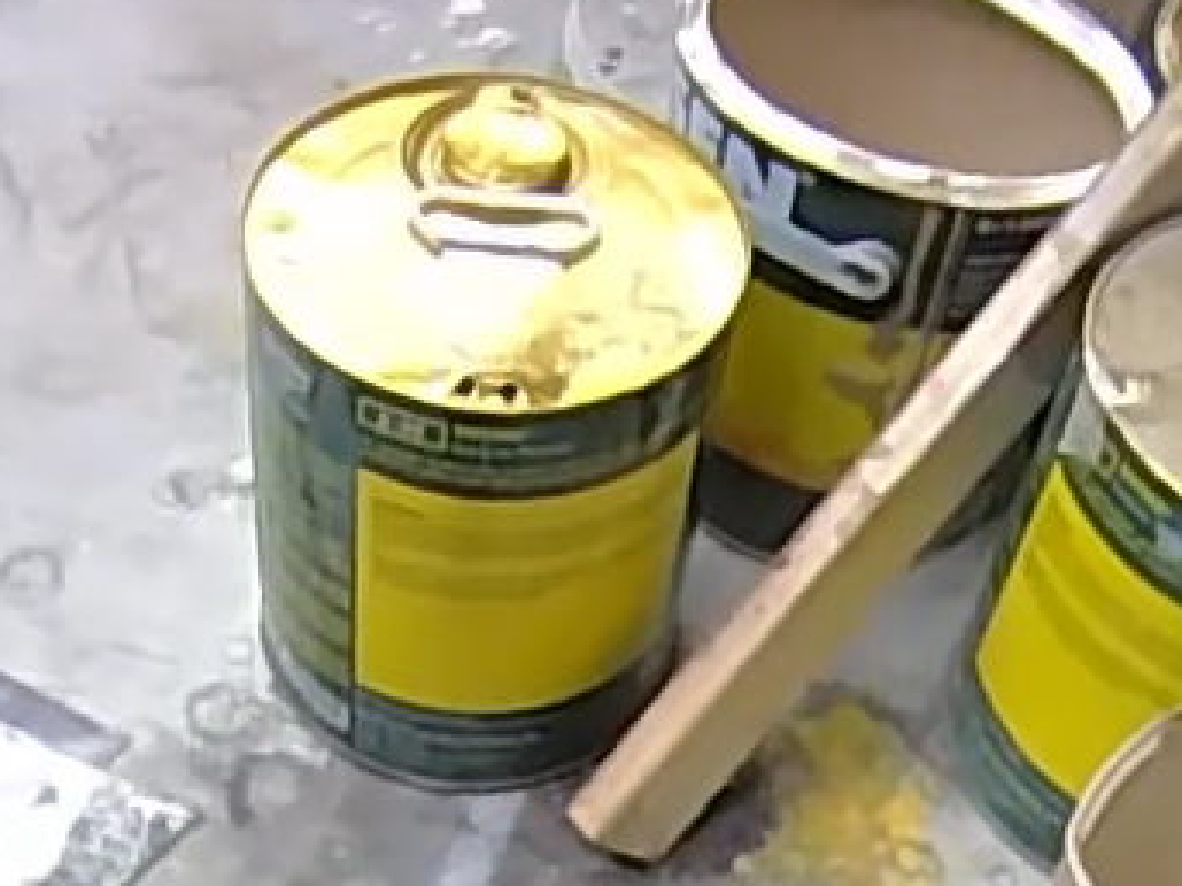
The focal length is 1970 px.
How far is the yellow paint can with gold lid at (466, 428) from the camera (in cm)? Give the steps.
Endpoints: (484, 71), (484, 790)
True span ≈ 25.8 cm
Apparent span = 790 − 71 = 719 px
Depth = focal length × true span ÷ apparent span = 1970 × 25.8 ÷ 719 = 70.7 cm
